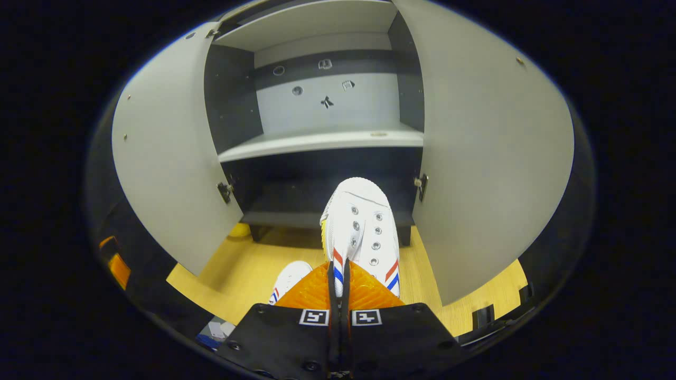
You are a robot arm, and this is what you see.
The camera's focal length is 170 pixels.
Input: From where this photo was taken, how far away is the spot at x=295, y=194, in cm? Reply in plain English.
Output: The depth of the spot at x=295, y=194 is 49.0 centimeters.
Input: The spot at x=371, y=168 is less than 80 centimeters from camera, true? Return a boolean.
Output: true
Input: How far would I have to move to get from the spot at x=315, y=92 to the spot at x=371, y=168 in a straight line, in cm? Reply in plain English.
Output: From the spot at x=315, y=92 to the spot at x=371, y=168 it is 35.4 centimeters.
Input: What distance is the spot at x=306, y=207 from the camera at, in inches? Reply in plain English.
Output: The spot at x=306, y=207 appears at a camera distance of 17.0 inches.
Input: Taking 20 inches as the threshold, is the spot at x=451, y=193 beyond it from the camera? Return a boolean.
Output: false
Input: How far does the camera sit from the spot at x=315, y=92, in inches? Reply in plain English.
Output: The range from the camera to the spot at x=315, y=92 is 18.1 inches.
